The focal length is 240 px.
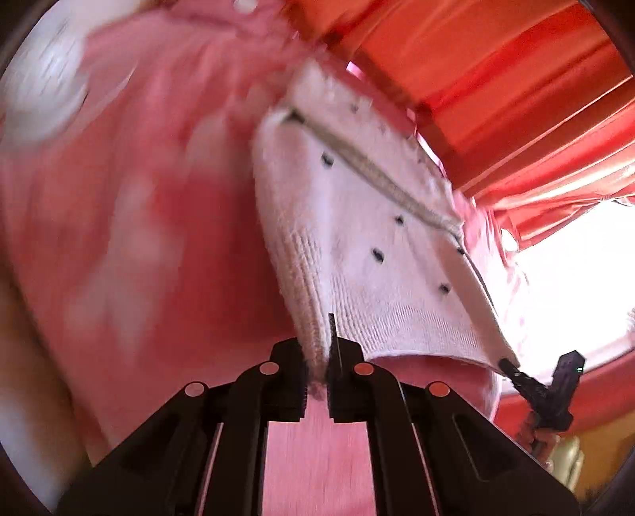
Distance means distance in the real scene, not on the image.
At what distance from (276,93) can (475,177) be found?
0.572m

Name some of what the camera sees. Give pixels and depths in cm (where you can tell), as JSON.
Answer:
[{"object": "bright window", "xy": [575, 270]}, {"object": "small white knitted garment", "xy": [356, 238]}, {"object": "pink sheet", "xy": [139, 198], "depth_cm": 15.1}]

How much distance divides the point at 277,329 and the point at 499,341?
298 mm

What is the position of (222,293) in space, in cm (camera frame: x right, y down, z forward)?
(-7.1, 2.5, 17.1)

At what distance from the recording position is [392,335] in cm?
19.0

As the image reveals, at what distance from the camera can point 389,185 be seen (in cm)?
31.8

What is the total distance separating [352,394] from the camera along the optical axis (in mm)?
71

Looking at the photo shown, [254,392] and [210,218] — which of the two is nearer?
[254,392]

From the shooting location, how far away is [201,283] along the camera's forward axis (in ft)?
0.540

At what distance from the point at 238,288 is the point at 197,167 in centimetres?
11.6

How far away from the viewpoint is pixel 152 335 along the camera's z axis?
0.434 feet

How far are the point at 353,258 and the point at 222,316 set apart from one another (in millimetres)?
117

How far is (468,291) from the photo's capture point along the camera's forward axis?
29.1 centimetres

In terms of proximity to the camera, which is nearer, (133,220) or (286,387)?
(286,387)

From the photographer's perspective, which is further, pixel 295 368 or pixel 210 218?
pixel 210 218

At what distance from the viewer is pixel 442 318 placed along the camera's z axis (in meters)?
0.239

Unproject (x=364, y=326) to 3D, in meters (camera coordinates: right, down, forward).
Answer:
(0.035, 0.050, 0.178)

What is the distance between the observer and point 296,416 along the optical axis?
64 mm
